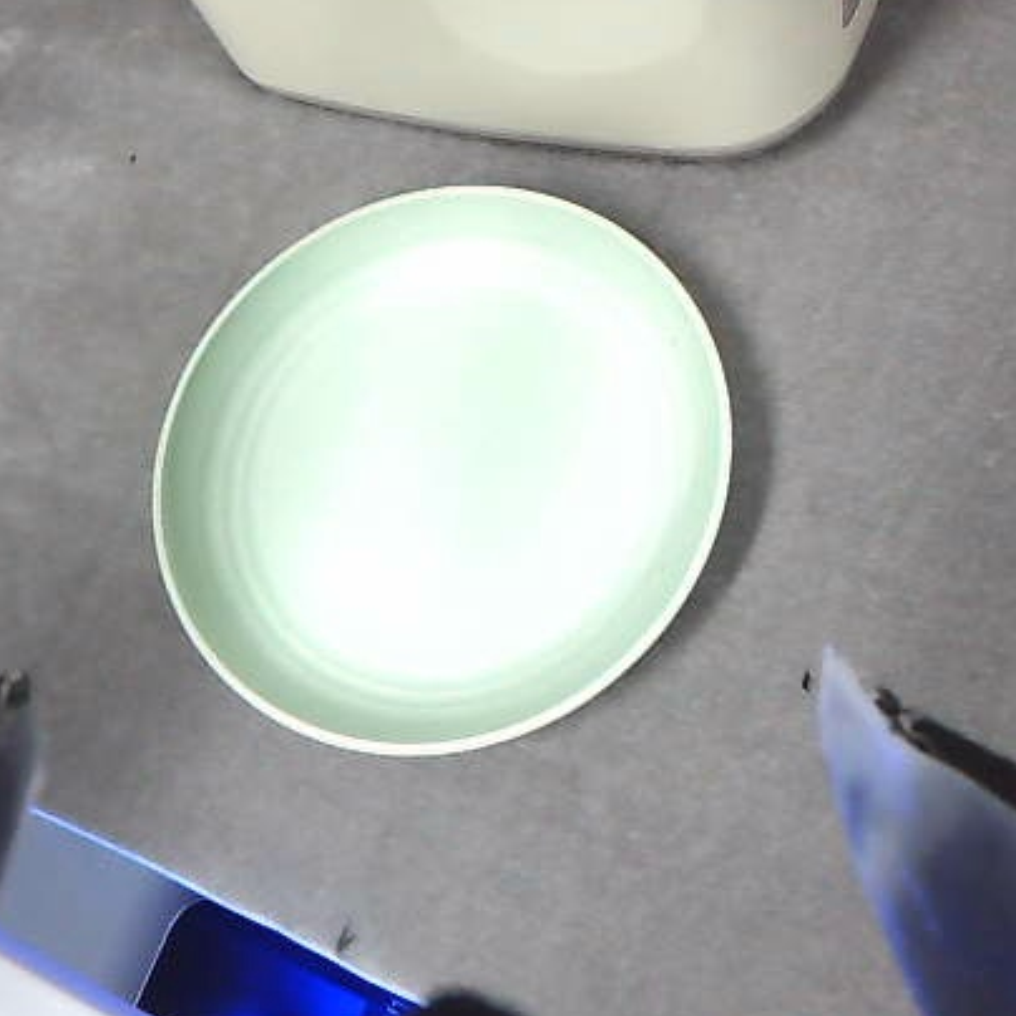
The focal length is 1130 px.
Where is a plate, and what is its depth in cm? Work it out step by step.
Pixel: (446, 448)
Edges: (154, 470), (728, 470)
Span in pixels = 728 − 154 = 574 px
Real span ≈ 19.6 cm
Distance = focal length × real span ÷ span in pixels = 1130 × 19.6 ÷ 574 = 38.6 cm
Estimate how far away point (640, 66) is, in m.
0.352
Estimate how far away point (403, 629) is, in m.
0.379
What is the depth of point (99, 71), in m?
0.506
